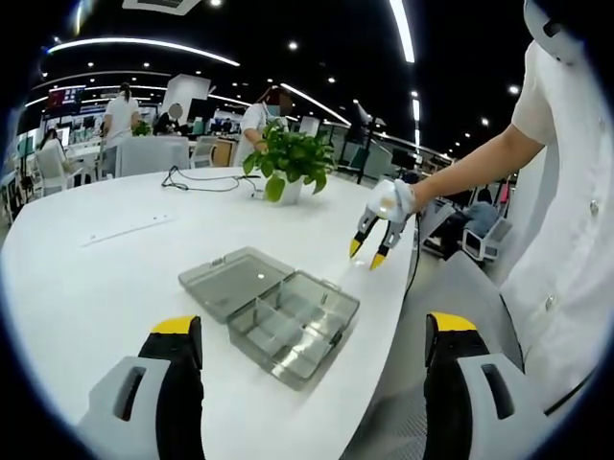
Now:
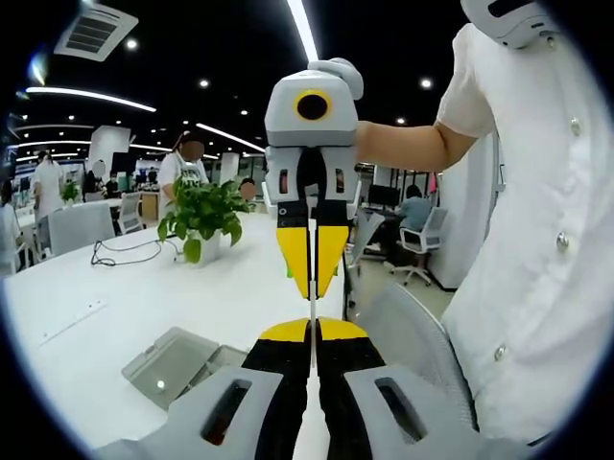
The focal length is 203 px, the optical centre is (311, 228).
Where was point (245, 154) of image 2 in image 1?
[325, 121]
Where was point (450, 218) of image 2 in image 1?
[513, 232]
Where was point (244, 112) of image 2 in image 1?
[331, 80]
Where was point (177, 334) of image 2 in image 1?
[250, 254]
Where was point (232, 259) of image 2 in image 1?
[311, 207]
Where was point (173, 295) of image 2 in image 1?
[248, 223]
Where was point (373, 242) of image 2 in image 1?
[435, 236]
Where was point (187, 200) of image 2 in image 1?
[279, 142]
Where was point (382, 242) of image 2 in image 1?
[443, 239]
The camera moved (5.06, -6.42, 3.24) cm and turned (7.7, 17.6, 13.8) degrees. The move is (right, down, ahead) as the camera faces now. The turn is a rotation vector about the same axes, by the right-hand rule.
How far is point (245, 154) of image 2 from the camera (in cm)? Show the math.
Match in image 1: (325, 121)
Lens distortion: too large to triangulate
Depth by eye ≈ 515.5 cm
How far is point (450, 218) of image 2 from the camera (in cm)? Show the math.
Match in image 1: (513, 232)
Lens distortion: too large to triangulate
Depth by eye ≈ 208.8 cm
